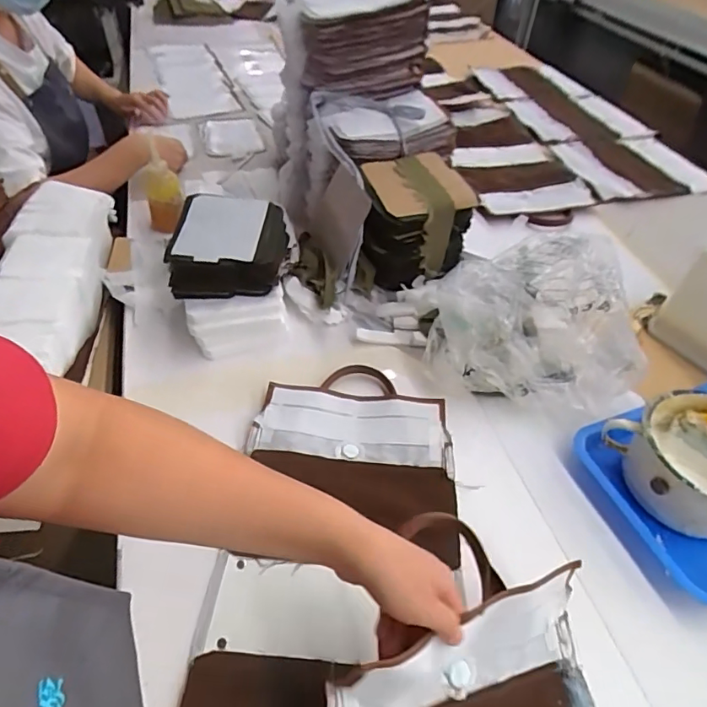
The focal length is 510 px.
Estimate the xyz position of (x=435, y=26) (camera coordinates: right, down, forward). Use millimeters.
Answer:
(286, -1135, 1767)

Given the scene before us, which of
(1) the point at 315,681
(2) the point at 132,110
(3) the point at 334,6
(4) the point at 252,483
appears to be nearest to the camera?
(4) the point at 252,483

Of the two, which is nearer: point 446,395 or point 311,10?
point 446,395

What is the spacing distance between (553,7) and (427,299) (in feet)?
7.140

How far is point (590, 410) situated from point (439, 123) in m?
0.478

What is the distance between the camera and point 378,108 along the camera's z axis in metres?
0.814

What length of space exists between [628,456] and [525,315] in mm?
249

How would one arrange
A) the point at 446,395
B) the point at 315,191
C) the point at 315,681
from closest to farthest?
1. the point at 315,681
2. the point at 446,395
3. the point at 315,191

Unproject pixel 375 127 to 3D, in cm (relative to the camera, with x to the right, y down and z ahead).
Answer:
(3.5, -36.2, 81.7)

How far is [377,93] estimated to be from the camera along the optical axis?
84.6 cm

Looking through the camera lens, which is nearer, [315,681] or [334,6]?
[315,681]

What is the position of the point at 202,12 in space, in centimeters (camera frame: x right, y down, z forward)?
(-59.4, -134.5, 200.7)

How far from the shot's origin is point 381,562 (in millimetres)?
343

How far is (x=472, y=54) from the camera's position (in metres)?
1.620

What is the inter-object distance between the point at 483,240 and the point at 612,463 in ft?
1.652

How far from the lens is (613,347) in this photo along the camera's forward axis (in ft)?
2.077

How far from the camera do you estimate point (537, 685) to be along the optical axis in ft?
1.440

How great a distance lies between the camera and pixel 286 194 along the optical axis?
986 mm

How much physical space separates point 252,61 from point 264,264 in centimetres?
137.4

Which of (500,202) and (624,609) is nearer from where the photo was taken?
(624,609)

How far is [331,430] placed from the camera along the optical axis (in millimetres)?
641

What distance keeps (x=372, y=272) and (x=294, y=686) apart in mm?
538

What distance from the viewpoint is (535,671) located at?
0.445 metres
